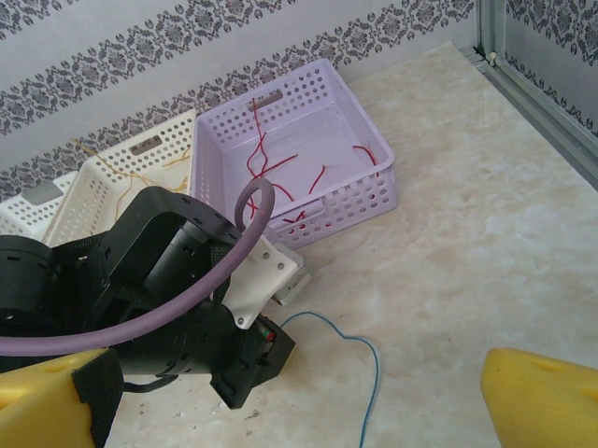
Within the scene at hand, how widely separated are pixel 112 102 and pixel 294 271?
61.5 cm

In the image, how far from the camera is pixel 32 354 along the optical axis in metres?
0.154

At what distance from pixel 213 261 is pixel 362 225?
274mm

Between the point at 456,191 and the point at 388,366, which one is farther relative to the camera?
the point at 456,191

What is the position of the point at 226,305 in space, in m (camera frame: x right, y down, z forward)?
(-0.057, 0.061, 0.289)

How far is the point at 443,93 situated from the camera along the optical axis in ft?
1.894

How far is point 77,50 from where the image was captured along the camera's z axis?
2.104 feet

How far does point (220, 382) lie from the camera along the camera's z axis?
29.7 centimetres

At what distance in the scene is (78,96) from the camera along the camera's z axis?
0.699m

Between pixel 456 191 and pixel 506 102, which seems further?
pixel 506 102

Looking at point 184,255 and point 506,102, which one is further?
point 506,102

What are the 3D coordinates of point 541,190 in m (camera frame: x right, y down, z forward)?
(0.264, -0.041, 0.397)

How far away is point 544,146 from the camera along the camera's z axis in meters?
0.436

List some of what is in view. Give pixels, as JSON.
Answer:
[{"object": "blue cable", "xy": [377, 381]}]

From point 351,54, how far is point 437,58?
15.3cm

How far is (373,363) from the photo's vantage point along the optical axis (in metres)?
0.343

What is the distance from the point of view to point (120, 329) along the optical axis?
0.161 m

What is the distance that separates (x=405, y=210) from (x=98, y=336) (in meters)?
0.370
